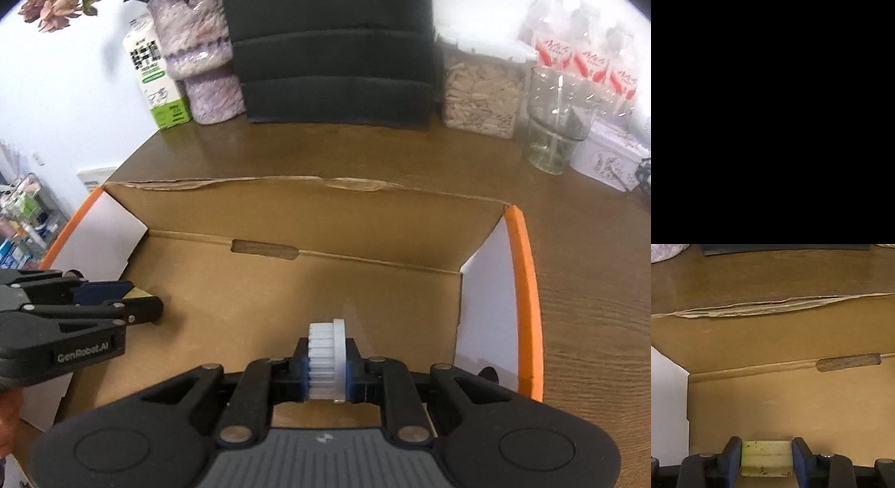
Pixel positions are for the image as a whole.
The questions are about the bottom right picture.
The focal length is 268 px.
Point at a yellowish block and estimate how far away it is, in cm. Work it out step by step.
Pixel: (765, 457)
Endpoints: (766, 440), (766, 477)
Span in pixels = 477 − 440 = 37 px
Actual span ≈ 2.2 cm
Distance = focal length × actual span / span in pixels = 268 × 2.2 / 37 = 15.9 cm
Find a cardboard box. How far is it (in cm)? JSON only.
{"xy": [841, 402], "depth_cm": 20.0}
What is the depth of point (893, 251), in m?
0.369
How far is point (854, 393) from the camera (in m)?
0.204
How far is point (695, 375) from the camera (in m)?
0.214
